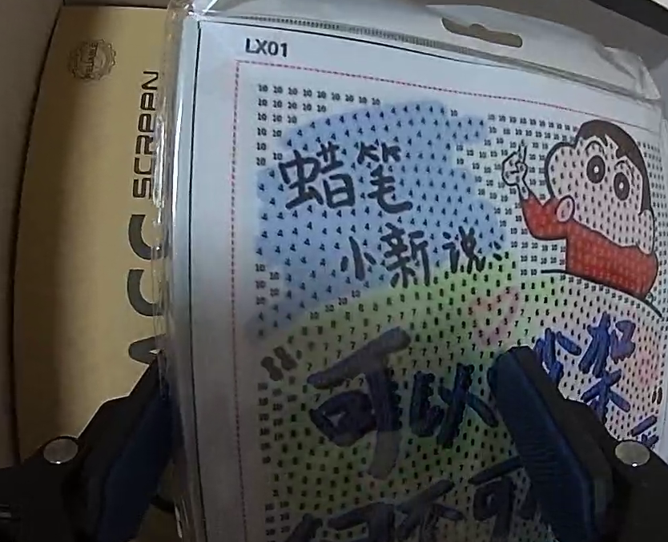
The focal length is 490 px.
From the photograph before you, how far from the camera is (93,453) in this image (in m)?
0.072

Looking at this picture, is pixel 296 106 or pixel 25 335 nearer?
pixel 296 106

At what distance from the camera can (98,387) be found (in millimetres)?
140

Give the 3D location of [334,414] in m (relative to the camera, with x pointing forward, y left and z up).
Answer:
(0.102, 0.000, -0.031)

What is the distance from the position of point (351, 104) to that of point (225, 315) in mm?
54

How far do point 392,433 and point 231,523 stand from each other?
0.041 meters

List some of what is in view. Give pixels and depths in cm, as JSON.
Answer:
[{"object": "plastic-wrapped cartoon craft kit", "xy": [423, 262], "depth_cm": 11.2}, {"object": "beige screen-protector package", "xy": [86, 198], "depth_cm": 14.8}]

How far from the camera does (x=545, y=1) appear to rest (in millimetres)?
170

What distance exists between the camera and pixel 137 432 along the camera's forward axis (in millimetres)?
80

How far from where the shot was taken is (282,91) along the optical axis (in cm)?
10.2

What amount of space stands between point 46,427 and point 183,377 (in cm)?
7.8

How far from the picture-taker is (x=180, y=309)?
9.4 cm

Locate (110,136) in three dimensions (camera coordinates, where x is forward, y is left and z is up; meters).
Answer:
(0.154, 0.078, 0.045)

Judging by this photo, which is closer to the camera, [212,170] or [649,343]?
[212,170]

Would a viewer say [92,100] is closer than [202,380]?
No

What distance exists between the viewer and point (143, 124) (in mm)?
159

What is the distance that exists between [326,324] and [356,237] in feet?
0.065

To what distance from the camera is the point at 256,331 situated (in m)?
0.098
